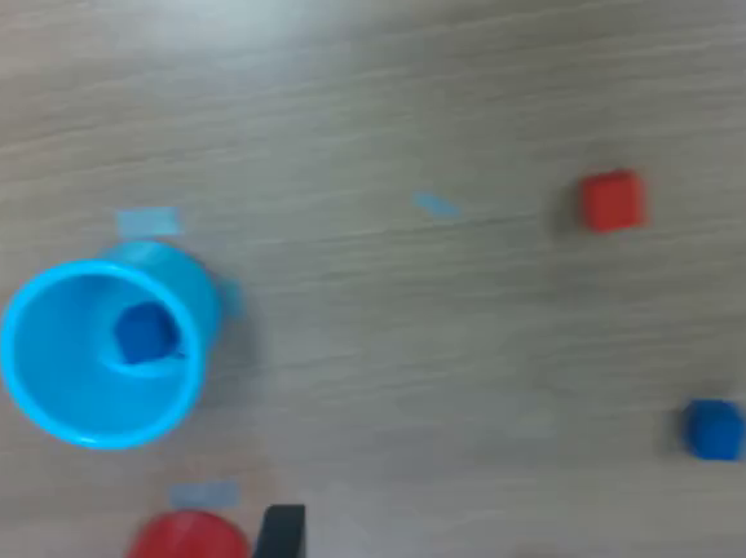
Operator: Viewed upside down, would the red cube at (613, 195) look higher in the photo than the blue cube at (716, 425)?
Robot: No
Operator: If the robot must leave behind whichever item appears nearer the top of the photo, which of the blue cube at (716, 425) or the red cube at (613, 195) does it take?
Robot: The blue cube
